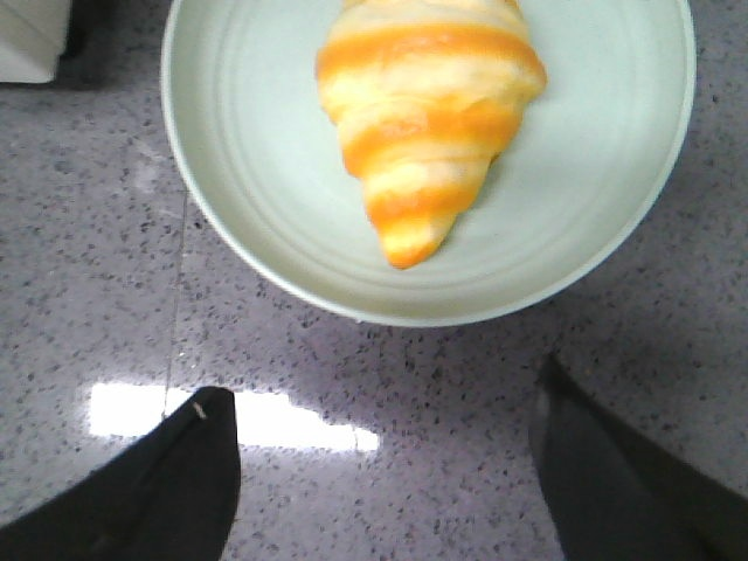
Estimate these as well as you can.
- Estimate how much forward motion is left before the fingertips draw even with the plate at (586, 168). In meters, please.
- 0.128 m
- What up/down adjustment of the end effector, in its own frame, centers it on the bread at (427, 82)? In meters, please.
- up by 0.061 m
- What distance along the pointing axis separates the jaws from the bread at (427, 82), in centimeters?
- 10.3 cm
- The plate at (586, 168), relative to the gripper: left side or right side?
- right
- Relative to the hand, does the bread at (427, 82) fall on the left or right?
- right
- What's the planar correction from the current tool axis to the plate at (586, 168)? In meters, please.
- right by 0.080 m, up by 0.027 m
